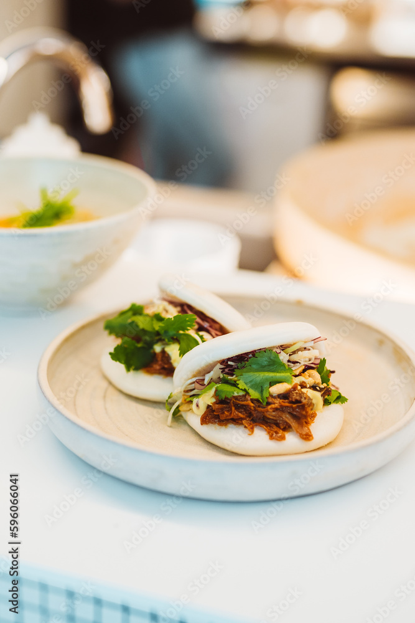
> From this photo, how wide is the bao bun seen at (240, 433)? Use cm. Answer in JSON.
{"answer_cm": 9.2}
> In this picture, how far from the camera is the bao bun seen at (240, 433)? Use cm. Answer in JSON.
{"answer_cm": 55.9}
